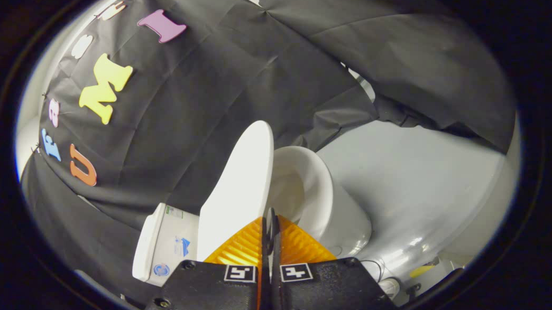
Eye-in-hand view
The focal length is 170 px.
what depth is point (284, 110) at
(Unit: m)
Approx. 0.939 m.
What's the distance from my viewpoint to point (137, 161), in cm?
Approx. 78.2 cm.
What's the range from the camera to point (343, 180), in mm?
Approx. 740 mm.
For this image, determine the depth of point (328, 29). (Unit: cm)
Approx. 43.7 cm.
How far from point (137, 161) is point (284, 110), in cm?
Approx. 96.7 cm.
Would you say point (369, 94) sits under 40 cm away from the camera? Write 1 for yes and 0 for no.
0
